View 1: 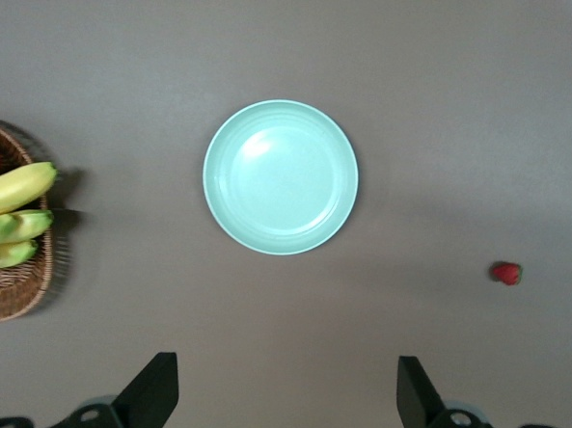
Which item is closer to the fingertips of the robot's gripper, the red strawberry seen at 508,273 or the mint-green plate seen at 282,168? the mint-green plate
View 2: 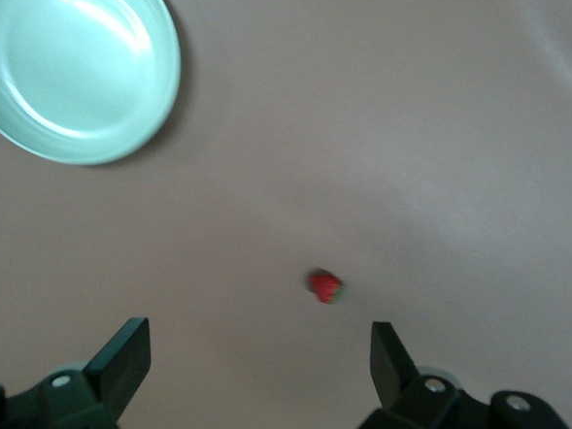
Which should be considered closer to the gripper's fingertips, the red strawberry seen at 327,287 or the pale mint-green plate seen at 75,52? the red strawberry
